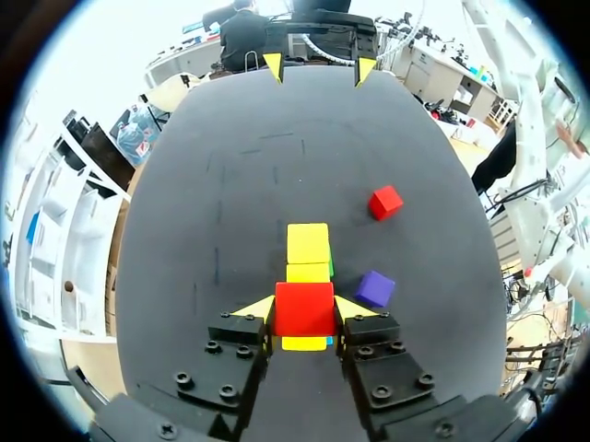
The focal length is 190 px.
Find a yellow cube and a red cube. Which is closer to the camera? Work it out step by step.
Yellow cube: pixel (308, 244), depth ≈ 14.2 cm
Red cube: pixel (385, 202), depth ≈ 22.4 cm
Comparison: 14.2 < 22.4
Closer: yellow cube
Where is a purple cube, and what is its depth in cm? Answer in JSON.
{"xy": [375, 289], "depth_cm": 18.3}
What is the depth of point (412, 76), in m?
1.27
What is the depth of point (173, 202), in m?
0.26
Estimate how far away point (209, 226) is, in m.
0.25
